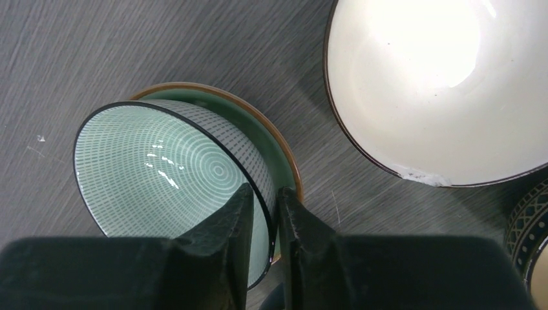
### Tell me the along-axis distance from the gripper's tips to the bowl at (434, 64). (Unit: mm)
Approx. 56 mm.

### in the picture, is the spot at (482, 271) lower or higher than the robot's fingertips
Lower.

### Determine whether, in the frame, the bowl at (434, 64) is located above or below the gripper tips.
Above.

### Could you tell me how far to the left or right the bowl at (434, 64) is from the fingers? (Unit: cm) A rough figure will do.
Right by 9 cm.

